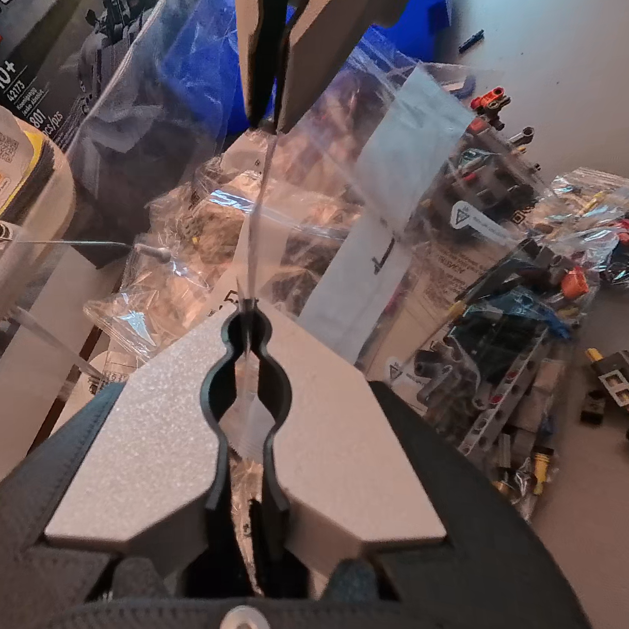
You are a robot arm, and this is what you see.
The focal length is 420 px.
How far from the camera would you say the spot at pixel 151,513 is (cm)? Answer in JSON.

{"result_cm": 6.1}

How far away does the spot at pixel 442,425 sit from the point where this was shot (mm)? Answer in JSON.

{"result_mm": 212}

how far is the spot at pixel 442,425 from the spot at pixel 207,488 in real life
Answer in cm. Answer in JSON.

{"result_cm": 16.7}

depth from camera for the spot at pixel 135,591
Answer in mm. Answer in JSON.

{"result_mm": 50}

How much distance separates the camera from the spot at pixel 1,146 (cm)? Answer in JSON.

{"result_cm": 20.5}

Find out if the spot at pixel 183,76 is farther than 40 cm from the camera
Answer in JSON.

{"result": true}

